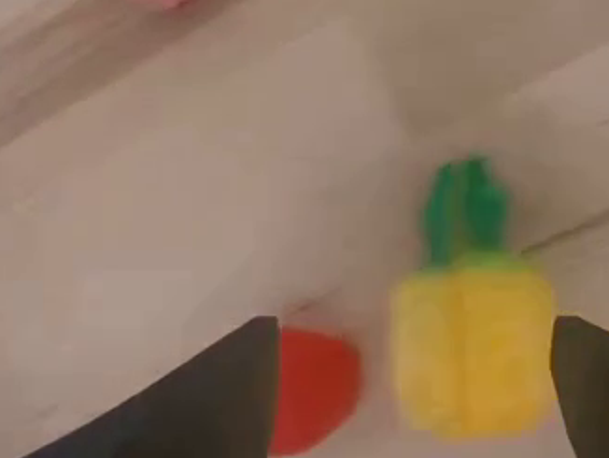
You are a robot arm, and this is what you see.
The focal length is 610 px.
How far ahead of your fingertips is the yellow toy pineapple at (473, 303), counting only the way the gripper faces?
4.9 centimeters
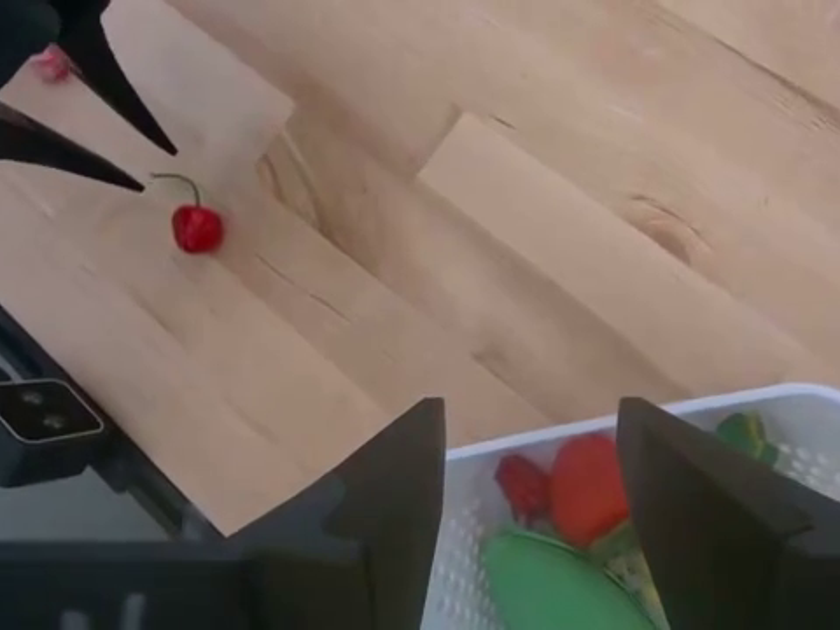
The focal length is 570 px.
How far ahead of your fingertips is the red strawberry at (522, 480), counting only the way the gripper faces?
10.5 centimeters
